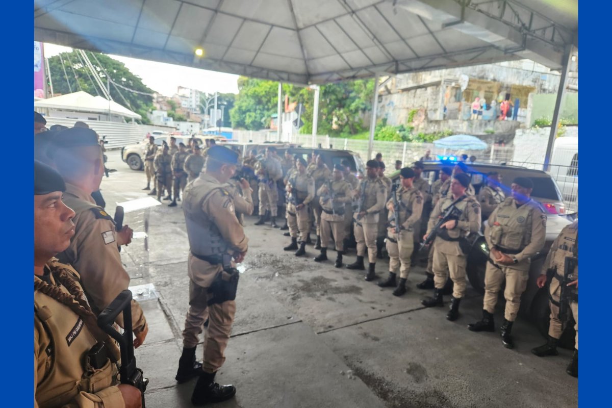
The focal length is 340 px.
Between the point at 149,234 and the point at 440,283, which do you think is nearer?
the point at 440,283

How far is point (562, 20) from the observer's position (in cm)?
731

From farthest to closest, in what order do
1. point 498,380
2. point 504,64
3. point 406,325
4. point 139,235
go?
point 504,64, point 139,235, point 406,325, point 498,380

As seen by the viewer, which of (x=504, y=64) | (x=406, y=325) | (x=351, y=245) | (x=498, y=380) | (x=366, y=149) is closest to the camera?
(x=498, y=380)

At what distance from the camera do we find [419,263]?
20.3 feet

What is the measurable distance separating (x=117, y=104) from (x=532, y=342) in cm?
2836

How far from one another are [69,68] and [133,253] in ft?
138

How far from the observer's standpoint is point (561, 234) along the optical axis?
3.28 metres

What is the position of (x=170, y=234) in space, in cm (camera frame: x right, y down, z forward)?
(-278, 63, 697)

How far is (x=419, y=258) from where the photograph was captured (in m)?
6.19

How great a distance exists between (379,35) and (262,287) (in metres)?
8.04

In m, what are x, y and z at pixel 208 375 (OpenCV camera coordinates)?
(-0.73, 1.30, 2.58)

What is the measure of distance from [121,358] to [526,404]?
3053 mm

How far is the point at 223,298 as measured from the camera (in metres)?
2.64

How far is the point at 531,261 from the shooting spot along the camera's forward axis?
12.6 ft

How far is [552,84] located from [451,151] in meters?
16.0

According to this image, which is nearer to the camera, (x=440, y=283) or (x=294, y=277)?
(x=440, y=283)

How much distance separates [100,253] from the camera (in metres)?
1.68

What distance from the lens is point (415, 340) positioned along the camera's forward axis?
358cm

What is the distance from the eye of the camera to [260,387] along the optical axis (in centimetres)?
279

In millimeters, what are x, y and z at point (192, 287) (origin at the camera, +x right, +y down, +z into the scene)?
(-948, 694, 2838)

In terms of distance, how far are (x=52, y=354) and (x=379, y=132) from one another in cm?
2854
